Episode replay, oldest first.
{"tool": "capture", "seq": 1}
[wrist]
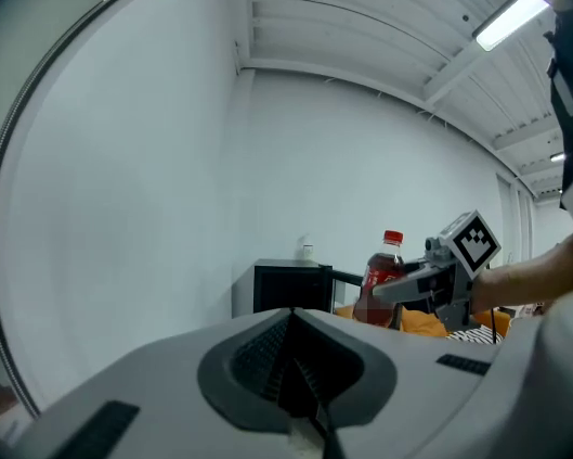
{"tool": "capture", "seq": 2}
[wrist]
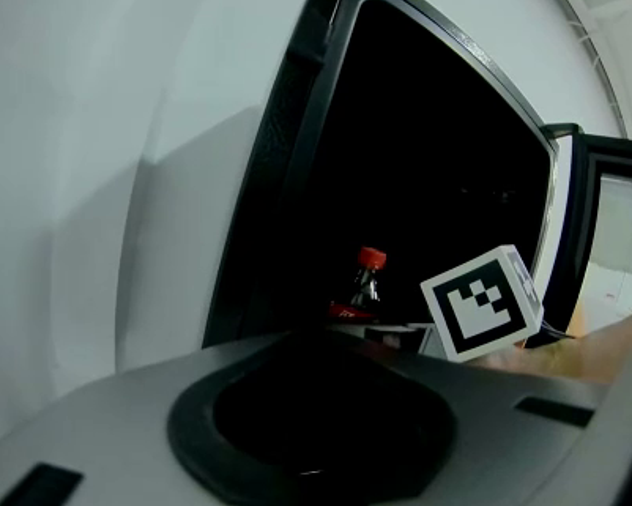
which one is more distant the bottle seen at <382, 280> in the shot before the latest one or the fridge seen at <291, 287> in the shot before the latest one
fridge
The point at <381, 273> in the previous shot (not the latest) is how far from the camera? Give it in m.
0.21
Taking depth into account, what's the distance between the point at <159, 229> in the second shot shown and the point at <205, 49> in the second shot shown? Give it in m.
0.37
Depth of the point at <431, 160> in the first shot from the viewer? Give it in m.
1.37
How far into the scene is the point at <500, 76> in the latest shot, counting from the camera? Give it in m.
0.17
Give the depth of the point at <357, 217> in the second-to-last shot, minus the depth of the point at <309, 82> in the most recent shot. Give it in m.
1.11
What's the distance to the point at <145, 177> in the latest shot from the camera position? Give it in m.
0.36
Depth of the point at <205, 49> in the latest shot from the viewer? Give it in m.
0.33
